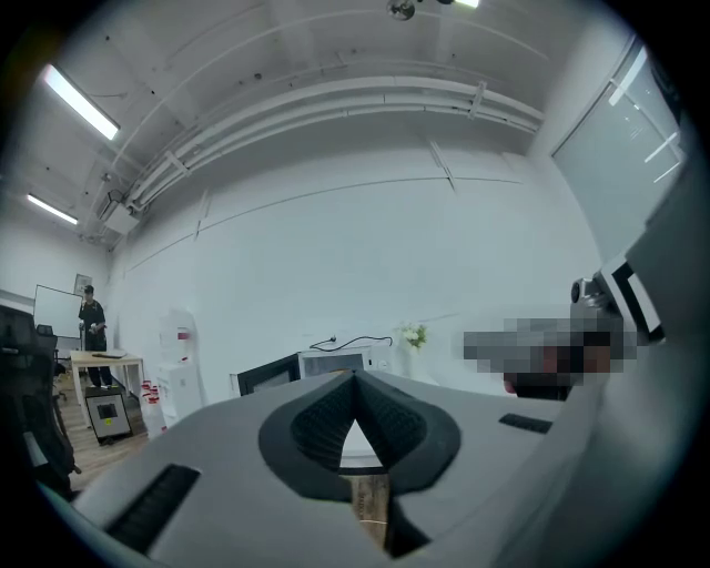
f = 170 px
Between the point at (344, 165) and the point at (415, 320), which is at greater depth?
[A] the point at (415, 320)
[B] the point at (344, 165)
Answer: [B]
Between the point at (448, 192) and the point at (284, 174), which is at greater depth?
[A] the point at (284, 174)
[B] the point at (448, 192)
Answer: [A]
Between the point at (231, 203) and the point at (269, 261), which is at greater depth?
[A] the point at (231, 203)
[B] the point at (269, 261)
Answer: [A]
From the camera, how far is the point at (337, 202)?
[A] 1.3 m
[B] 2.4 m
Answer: [A]
